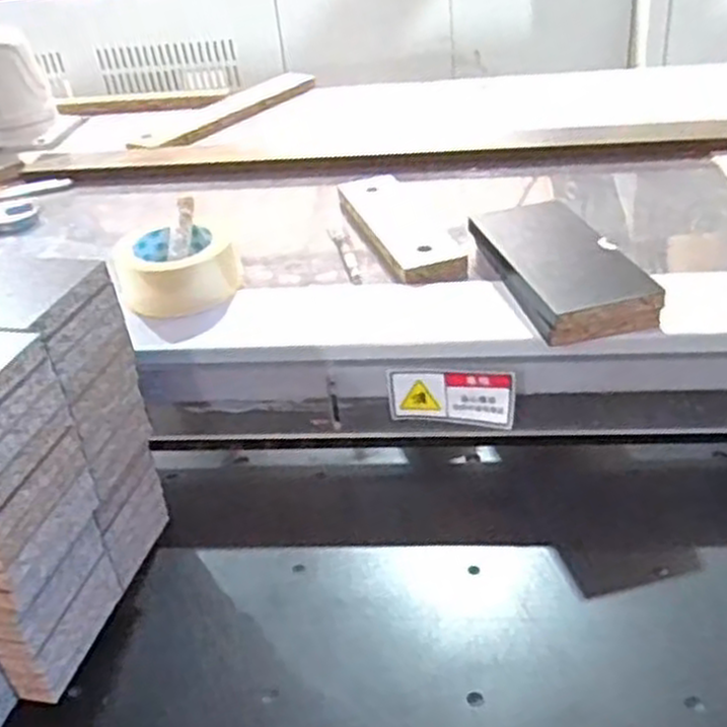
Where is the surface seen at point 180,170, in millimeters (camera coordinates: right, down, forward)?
(-232, -245, 1045)

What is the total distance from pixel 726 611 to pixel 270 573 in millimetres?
318

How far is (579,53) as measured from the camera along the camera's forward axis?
255.6 cm

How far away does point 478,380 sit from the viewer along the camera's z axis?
2.063 feet

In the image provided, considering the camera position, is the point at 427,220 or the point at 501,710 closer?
the point at 501,710

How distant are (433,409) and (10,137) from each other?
857mm

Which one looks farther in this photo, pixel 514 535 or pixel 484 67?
pixel 484 67

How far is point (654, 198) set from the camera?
81.4 cm

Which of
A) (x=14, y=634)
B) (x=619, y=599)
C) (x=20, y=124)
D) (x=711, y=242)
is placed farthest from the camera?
(x=20, y=124)

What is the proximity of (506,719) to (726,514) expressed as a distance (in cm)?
23.9

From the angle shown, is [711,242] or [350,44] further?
[350,44]

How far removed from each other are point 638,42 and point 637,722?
2.416 meters

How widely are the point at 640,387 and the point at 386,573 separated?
0.243 meters

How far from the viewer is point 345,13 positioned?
8.930 ft

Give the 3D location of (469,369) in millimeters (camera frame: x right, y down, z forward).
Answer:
(83, 5, 627)

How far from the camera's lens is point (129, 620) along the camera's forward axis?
57.8cm

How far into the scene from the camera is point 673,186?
82.0 cm

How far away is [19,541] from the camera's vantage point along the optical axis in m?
0.449

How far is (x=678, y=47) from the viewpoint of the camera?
2.340m

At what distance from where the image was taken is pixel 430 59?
8.895 ft

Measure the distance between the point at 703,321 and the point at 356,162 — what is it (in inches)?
19.20

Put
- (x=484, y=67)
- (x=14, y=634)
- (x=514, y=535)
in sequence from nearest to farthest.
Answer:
1. (x=14, y=634)
2. (x=514, y=535)
3. (x=484, y=67)

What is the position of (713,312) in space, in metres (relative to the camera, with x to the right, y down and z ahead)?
(0.303, -0.044, 0.692)
